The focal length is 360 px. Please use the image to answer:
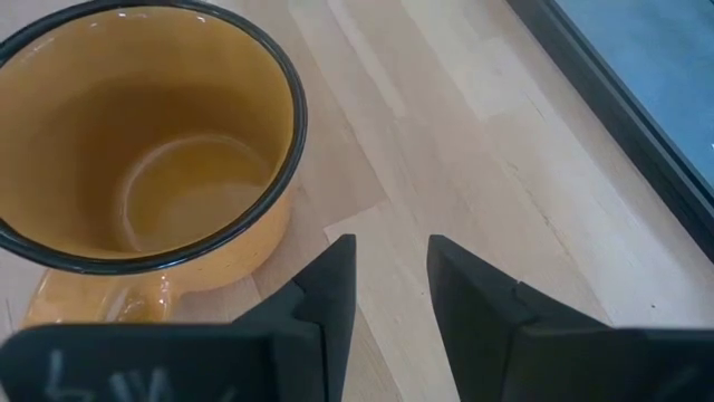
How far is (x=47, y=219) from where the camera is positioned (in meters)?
0.127

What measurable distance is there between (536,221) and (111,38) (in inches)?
9.99

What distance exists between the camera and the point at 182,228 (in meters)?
0.202

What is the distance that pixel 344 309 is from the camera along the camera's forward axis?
0.078 meters

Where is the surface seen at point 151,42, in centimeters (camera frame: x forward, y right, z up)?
(15.2, -8.8, 6.8)

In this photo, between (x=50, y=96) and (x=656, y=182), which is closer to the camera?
(x=50, y=96)

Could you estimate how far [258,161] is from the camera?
217 millimetres

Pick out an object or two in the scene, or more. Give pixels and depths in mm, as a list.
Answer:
- mug (146, 145): 200 mm

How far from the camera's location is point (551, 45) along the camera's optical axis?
0.996 ft

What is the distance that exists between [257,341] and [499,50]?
327mm

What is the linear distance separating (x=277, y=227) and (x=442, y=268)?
10.9 cm

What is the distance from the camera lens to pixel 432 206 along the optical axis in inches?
9.22

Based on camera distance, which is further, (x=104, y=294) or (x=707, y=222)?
(x=707, y=222)

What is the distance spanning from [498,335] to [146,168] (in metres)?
0.209

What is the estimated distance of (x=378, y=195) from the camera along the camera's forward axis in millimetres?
231

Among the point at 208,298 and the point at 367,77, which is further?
the point at 367,77

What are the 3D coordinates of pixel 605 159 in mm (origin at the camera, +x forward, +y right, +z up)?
(271, 189, 33)

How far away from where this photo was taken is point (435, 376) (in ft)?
0.637
